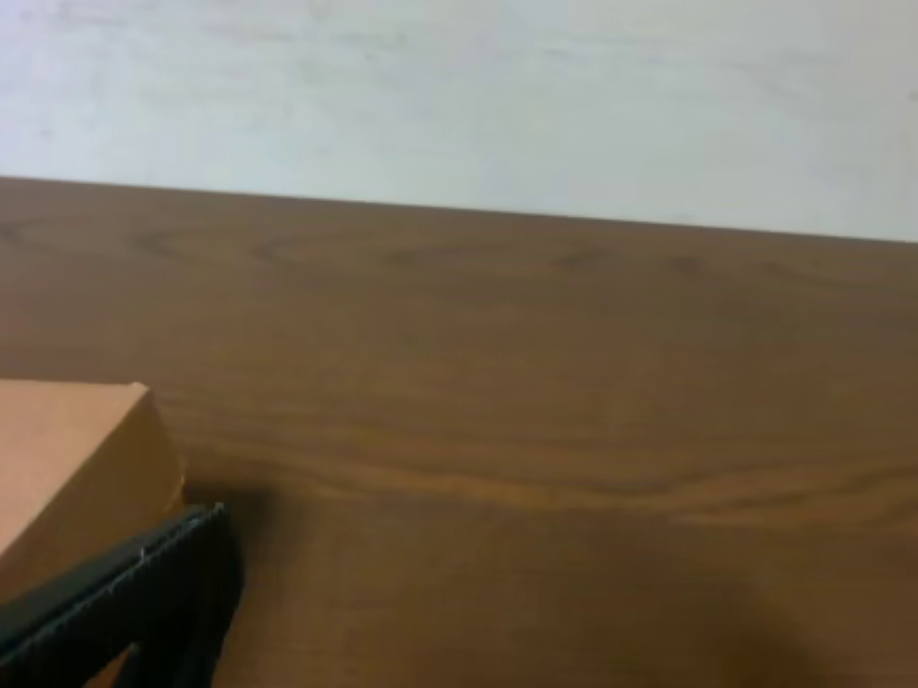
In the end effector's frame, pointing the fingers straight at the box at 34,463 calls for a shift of 15 cm to the left and 5 cm down.
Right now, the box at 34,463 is 17 cm from the gripper tips.
